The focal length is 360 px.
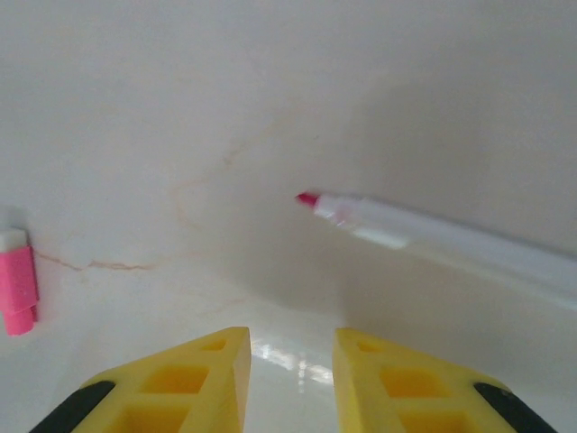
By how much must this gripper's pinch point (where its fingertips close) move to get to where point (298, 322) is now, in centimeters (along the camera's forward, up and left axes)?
(0.9, 0.3, -0.2)

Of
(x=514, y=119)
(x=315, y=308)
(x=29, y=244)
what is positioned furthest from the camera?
(x=29, y=244)

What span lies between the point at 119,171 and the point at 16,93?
0.048 meters

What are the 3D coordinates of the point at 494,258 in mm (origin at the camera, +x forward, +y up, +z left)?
(81, -10, -48)

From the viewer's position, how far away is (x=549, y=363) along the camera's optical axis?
8.2 centimetres

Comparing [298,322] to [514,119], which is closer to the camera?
[514,119]

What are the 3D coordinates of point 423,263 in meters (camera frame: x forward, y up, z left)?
(0.087, -0.012, -0.034)

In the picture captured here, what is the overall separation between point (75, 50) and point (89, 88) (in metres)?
0.012

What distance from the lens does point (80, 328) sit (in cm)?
13.5

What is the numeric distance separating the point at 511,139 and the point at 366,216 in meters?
0.036

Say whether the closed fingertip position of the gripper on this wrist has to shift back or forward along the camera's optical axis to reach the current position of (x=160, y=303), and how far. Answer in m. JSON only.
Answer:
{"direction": "forward", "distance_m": 0.025}

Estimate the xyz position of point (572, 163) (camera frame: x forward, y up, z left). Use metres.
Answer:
(0.073, 0.011, -0.059)

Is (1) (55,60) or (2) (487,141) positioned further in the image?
(1) (55,60)

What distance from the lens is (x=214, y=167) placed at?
0.330 feet

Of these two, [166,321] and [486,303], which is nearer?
[486,303]

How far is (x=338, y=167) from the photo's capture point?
0.089 meters

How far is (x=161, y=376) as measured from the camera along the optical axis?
0.228ft

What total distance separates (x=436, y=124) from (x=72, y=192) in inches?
4.57

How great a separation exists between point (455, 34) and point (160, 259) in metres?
0.101

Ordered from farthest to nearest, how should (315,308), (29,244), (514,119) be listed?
1. (29,244)
2. (315,308)
3. (514,119)

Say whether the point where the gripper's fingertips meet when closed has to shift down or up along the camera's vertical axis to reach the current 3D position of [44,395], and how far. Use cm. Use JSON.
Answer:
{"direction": "down", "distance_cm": 4.4}

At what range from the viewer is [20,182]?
129mm

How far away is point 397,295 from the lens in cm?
9.1

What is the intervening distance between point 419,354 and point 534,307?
3.1cm

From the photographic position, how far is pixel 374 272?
9.2 cm

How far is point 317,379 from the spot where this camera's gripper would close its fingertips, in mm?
20

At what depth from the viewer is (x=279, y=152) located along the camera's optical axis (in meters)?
0.093
